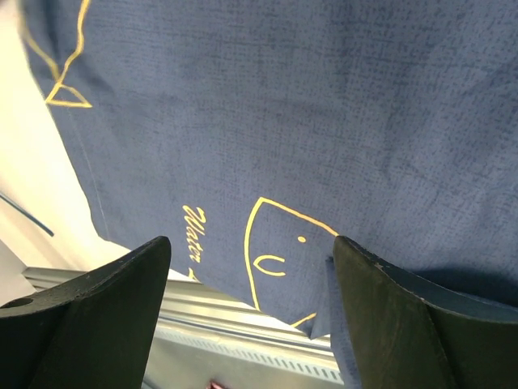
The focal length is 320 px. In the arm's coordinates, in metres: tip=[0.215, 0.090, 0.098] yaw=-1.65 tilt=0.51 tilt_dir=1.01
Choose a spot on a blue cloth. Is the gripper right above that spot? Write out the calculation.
Blue cloth: pixel (248, 131)
Where the gripper would land: (309, 159)
Offset right in the image ≈ -0.045 m
Offset up in the image ≈ 0.009 m
Image right, in the arm's axes = (cos(yaw), sin(yaw)) = (cos(-1.65), sin(-1.65)) = (-0.079, -0.997)
Image up, in the arm's axes = (-sin(yaw), cos(yaw)) = (0.997, -0.079)
Move = offset right * image right + offset up * image up = -0.045 * (-0.079, -0.997) + 0.009 * (0.997, -0.079) = (0.013, 0.044) m
Target = tip + move = (0.215, 0.090) + (0.013, 0.044) = (0.228, 0.134) m
Length of the move = sqrt(0.013^2 + 0.044^2) = 0.046 m
Lined up (within 0.02 m)? 0.046 >= 0.02, so no
